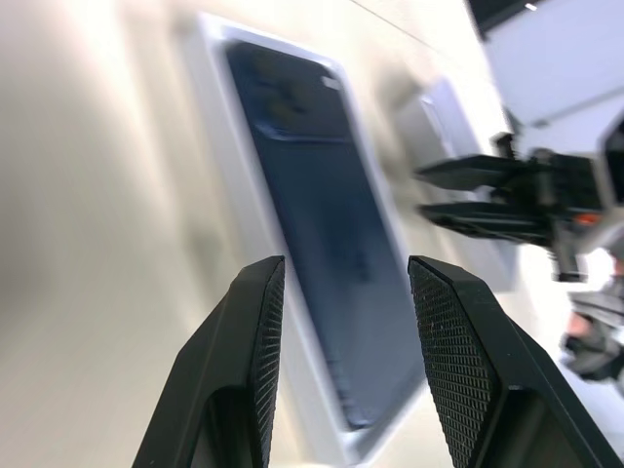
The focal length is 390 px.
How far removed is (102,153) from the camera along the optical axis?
13.2 cm

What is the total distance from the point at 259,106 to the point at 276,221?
0.053 meters

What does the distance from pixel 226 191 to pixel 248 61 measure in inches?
2.38

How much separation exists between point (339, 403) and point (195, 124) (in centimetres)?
12.9

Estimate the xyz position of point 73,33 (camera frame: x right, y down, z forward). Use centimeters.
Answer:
(-8.6, -7.3, 13.6)

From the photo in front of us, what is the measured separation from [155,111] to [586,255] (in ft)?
0.762

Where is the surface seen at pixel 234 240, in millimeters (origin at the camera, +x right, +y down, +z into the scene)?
(-33, 2, 160)

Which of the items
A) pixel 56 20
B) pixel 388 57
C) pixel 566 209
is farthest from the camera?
pixel 388 57

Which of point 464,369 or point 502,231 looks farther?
point 502,231

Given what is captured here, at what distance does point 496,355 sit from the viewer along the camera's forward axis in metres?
0.061

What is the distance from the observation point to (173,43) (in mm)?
167

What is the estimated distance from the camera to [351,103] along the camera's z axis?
236mm

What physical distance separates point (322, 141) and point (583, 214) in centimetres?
14.9

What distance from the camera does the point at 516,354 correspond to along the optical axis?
0.200 feet

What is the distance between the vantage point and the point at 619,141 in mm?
200

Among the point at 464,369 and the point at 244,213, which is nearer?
the point at 464,369

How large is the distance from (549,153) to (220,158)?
194 mm

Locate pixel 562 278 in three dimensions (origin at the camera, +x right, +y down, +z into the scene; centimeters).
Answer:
(13.8, 2.4, 20.9)

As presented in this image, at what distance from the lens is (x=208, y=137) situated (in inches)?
6.37

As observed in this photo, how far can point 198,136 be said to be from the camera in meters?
0.164

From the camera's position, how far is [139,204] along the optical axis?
0.137 m

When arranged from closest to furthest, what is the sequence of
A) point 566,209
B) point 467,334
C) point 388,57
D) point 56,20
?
point 467,334 → point 56,20 → point 566,209 → point 388,57

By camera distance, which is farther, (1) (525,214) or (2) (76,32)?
(1) (525,214)
